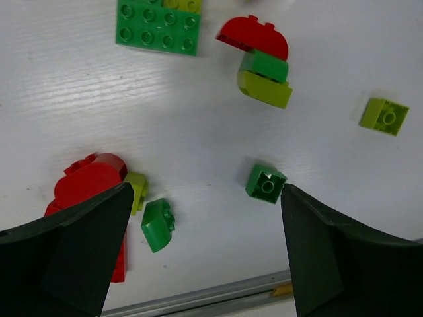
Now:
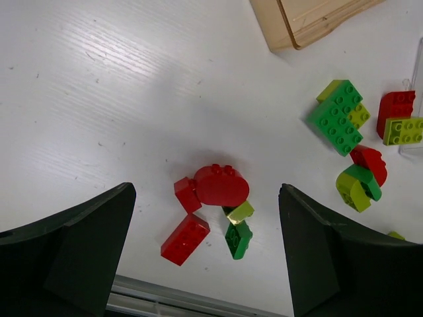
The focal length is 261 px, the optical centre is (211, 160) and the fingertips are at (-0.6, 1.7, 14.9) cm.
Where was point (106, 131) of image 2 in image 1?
out of view
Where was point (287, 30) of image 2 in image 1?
out of view
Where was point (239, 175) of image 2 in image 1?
[99, 159]
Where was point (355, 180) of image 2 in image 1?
[245, 74]
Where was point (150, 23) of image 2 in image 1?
out of view
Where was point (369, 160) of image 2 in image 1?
[241, 37]
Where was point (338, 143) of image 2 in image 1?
[168, 45]
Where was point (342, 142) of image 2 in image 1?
[171, 40]
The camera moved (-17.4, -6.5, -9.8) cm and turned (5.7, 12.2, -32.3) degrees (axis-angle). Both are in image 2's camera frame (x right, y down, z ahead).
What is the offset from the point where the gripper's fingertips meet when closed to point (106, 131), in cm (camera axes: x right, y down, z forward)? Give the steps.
Match in image 1: out of view, so can't triangulate
Estimated depth ~ 28.9 cm
Right of the camera = (x - centre x) * depth / focal length = (106 - 211) * 28.9 / 261 = -11.6 cm
Down from the camera = (y - centre y) * depth / focal length = (131 - 160) * 28.9 / 261 = -3.2 cm
From the fingertips = (right, down, depth) - fingertips = (-11.6, -3.2, 28.9) - (-0.6, 1.7, 14.9) = (-11.0, -4.9, 14.0) cm
Between the fingers? no
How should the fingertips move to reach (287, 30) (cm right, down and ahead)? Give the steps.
Match in image 1: out of view, so can't triangulate
Estimated depth ~ 23.2 cm
Right of the camera ~ 6.8 cm
Down from the camera ~ -11.8 cm
From the fingertips = (right, down, depth) - fingertips = (6.8, -11.8, 23.2) - (-0.6, 1.7, 14.9) = (7.4, -13.5, 8.3) cm
Between the fingers? no
